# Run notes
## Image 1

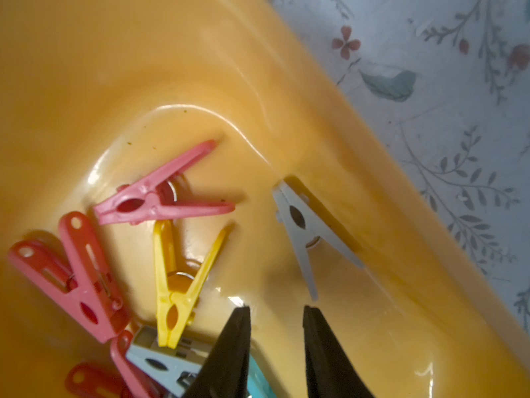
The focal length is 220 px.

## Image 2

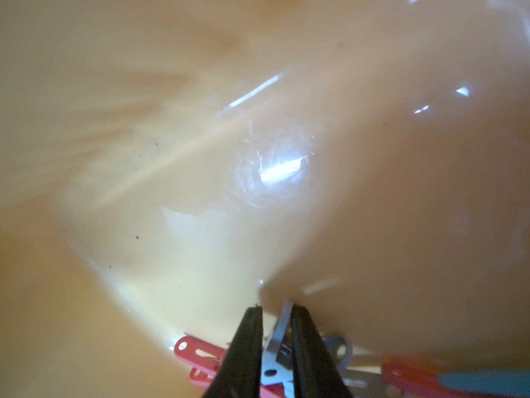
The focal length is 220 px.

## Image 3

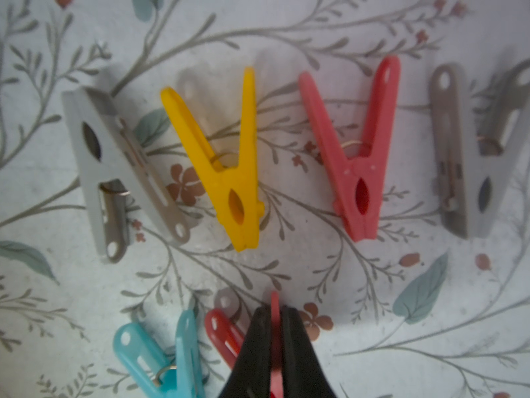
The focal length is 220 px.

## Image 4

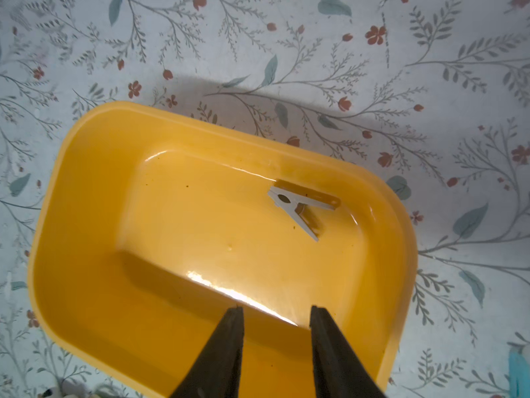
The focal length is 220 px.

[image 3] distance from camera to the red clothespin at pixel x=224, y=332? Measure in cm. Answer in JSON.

{"result_cm": 9.8}

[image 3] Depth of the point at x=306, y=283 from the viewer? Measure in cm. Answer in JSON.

{"result_cm": 9.5}

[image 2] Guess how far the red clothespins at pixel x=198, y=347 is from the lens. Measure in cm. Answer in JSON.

{"result_cm": 13.3}

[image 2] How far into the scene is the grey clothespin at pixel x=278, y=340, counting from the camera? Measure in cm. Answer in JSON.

{"result_cm": 9.2}

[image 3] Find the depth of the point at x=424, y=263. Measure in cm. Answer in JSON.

{"result_cm": 9.0}

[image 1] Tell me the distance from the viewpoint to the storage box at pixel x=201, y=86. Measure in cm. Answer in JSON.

{"result_cm": 9.8}

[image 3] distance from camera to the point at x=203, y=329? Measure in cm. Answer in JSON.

{"result_cm": 10.2}

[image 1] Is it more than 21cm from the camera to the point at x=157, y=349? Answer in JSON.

{"result": false}

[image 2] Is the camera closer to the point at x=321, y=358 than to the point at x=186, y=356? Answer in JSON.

{"result": true}

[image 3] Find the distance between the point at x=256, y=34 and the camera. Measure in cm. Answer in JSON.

{"result_cm": 7.4}

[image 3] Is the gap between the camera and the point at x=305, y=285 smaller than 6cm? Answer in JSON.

{"result": false}

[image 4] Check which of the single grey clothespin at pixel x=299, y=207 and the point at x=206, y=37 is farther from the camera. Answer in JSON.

{"result": "point at x=206, y=37"}

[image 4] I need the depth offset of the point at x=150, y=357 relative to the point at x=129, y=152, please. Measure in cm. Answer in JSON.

{"result_cm": -4.1}

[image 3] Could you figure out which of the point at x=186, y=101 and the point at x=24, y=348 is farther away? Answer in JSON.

{"result": "point at x=24, y=348"}

